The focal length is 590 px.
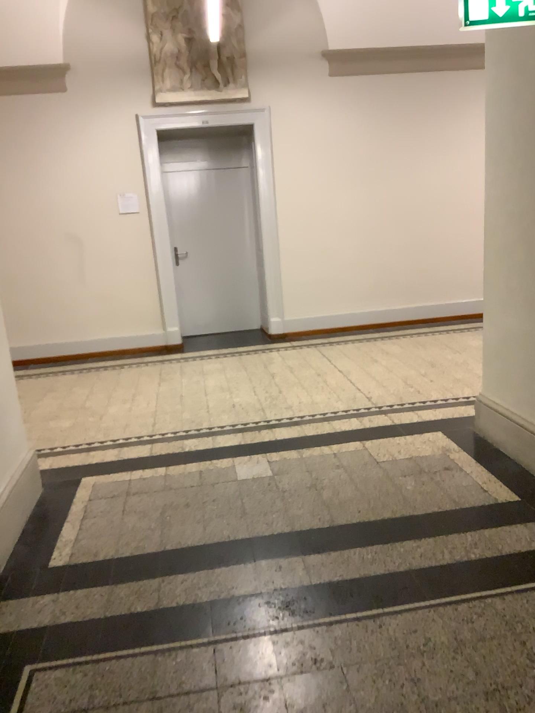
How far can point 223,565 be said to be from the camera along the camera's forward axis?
8.28 feet

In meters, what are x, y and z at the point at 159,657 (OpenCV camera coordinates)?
(-0.37, 1.05, 2.02)

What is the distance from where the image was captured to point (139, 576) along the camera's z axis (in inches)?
97.6

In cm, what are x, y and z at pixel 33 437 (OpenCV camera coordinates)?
(-165, 63, 420)

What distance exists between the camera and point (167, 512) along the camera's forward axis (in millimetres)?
3002

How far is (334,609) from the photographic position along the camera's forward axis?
7.19 feet

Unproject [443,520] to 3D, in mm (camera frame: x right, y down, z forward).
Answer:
(817, 796, 2744)

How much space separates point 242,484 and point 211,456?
0.47m

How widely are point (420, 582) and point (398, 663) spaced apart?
0.43m

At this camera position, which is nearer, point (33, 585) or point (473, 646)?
point (473, 646)

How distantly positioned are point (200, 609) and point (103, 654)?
0.38 m

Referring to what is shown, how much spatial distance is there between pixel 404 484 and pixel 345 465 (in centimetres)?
40

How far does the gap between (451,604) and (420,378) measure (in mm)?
2856

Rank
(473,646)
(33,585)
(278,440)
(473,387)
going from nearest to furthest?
(473,646) < (33,585) < (278,440) < (473,387)

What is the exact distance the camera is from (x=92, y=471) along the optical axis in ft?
11.7

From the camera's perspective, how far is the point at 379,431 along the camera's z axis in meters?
3.87

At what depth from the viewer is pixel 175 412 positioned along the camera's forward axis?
4.53 m

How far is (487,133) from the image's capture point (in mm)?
3145

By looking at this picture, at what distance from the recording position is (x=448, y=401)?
430 cm

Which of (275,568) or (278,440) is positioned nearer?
(275,568)

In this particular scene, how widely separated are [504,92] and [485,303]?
3.71 ft

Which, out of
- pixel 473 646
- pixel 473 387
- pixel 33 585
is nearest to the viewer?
pixel 473 646

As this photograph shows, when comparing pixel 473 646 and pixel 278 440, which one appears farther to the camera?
pixel 278 440
